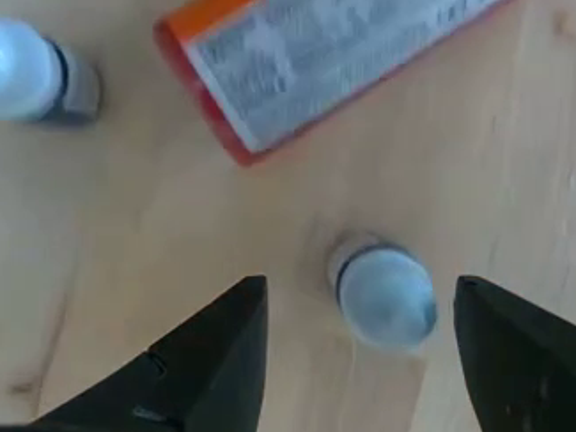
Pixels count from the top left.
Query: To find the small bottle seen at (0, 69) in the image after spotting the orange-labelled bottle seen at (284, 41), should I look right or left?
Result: left
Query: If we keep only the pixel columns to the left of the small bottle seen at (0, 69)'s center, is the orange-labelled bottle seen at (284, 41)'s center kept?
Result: no
